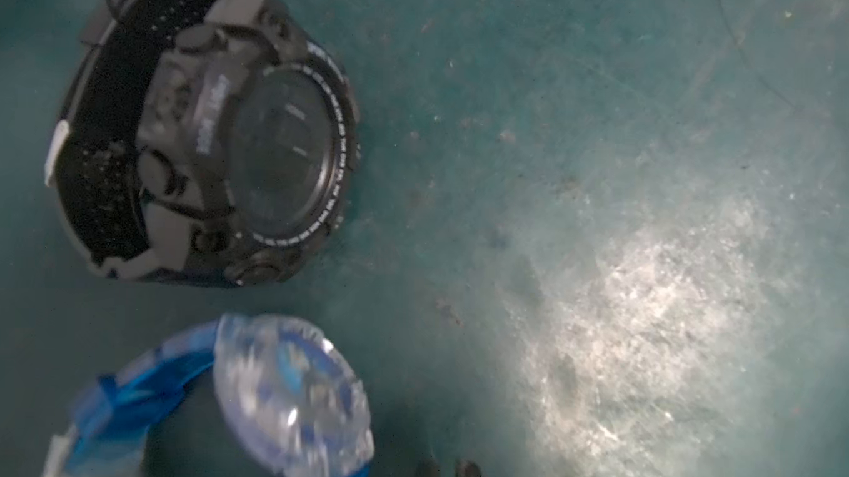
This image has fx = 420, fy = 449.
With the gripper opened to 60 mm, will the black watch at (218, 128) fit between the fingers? no
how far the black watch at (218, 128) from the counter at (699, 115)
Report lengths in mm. 120 mm
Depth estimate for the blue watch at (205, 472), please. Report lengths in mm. 114 mm
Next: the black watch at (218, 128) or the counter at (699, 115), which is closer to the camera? the black watch
